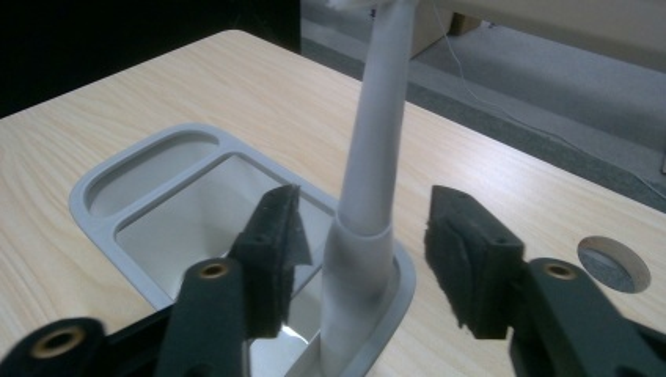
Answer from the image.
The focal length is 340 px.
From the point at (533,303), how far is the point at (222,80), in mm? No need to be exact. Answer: About 425 millimetres
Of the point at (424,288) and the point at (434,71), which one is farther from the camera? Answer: The point at (434,71)
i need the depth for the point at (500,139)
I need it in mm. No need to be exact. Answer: About 1456 millimetres
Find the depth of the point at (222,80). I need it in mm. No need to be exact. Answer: About 419 millimetres
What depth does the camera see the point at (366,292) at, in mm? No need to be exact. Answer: About 88 millimetres
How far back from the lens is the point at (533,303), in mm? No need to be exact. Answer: About 62 millimetres
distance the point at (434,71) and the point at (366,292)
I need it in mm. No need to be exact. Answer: About 1911 millimetres
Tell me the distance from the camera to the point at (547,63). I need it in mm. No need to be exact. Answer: About 1897 millimetres
